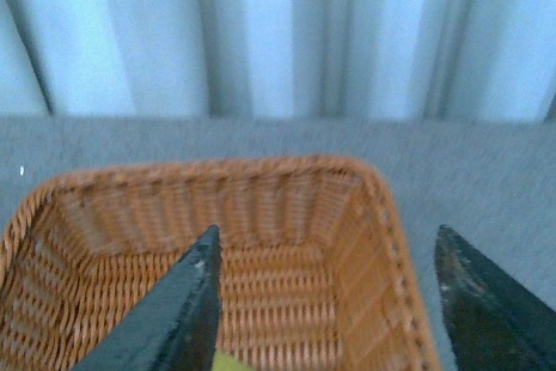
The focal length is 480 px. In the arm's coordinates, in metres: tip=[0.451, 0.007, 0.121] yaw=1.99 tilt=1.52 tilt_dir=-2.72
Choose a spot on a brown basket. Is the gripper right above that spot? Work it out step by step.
Brown basket: at (292, 208)
Going straight down, the gripper lands: below the image
Offset right in the image ~ -0.007 m
Offset up in the image ~ 0.187 m
Image right, in the arm's axes = (cos(yaw), sin(yaw)) = (cos(1.99), sin(1.99)) = (-0.407, 0.913)
Image up, in the arm's axes = (-sin(yaw), cos(yaw)) = (-0.913, -0.407)
Move = offset right * image right + offset up * image up = -0.007 * (-0.407, 0.913) + 0.187 * (-0.913, -0.407) = (-0.168, -0.082) m
Target = tip + move = (0.451, 0.007) + (-0.168, -0.082) = (0.283, -0.075) m
Length of the move = sqrt((-0.168)**2 + (-0.082)**2) = 0.187 m
Lined up (within 0.02 m)? 0.187 >= 0.02, so no
